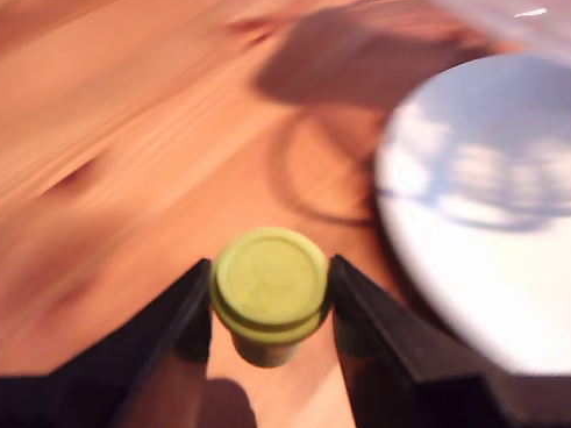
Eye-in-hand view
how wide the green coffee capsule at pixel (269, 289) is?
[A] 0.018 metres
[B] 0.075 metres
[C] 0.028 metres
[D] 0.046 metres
C
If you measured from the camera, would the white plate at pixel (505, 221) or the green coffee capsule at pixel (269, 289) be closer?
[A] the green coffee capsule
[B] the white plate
A
